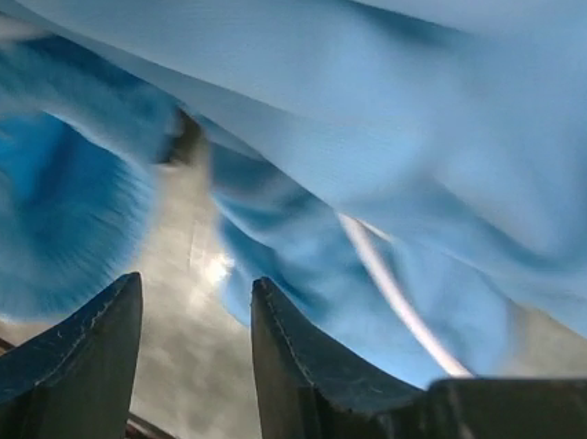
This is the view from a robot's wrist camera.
1. Tell me how far the end effector's fingertips are from the white drawstring at pixel 360,236.
Options: 57 mm | 118 mm
118 mm
